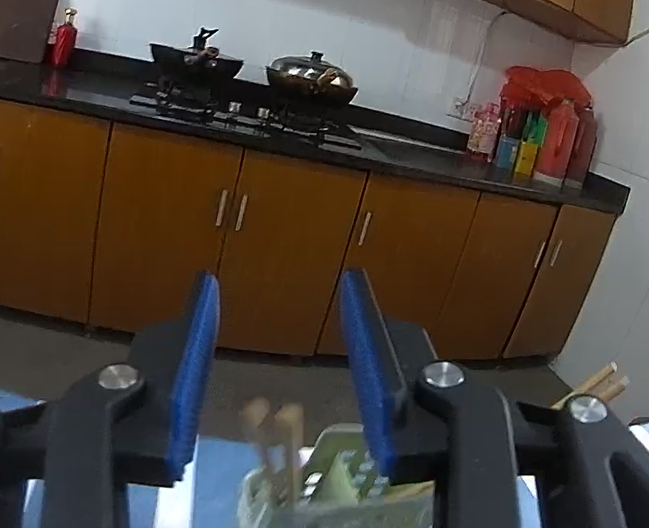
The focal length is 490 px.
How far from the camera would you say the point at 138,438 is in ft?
0.24

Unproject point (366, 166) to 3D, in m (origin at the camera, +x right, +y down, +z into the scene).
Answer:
(0.124, -0.283, 1.407)

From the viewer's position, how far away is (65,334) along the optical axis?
1.41 metres

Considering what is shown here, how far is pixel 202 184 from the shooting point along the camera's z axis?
1312 millimetres

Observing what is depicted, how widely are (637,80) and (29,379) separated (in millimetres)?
2459

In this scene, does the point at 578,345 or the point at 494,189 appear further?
the point at 578,345

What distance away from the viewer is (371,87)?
1.86 metres

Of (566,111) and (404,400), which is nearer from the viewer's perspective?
(404,400)

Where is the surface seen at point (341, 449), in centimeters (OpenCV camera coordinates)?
(1.3, 12.7, 31.5)

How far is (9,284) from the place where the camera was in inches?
51.03

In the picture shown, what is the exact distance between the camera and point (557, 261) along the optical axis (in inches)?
69.15

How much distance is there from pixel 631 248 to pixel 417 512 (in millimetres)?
1858

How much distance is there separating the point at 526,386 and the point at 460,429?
2019 mm

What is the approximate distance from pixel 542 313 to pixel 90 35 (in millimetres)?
2074

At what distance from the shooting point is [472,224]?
5.202ft

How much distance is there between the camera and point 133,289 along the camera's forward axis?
1398 millimetres

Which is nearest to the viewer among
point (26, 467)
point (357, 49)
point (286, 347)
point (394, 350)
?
point (26, 467)

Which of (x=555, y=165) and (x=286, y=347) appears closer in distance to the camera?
(x=286, y=347)

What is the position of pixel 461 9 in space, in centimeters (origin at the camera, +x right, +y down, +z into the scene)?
(61.0, -104.9, 181.8)

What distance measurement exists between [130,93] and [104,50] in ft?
1.28

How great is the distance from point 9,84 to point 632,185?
7.415ft

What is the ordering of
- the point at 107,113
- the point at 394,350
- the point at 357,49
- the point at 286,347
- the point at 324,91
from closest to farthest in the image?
the point at 394,350 < the point at 107,113 < the point at 324,91 < the point at 286,347 < the point at 357,49

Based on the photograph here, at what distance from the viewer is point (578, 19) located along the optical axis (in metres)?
1.63
